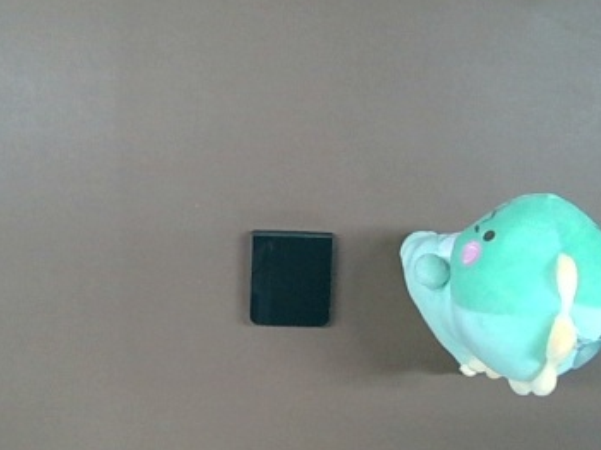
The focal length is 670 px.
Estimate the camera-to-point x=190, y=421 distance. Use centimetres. 60.5
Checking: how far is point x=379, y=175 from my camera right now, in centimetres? 60.2
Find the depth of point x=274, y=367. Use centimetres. 60.7
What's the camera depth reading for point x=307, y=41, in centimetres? 59.2
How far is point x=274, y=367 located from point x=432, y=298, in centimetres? 16.3
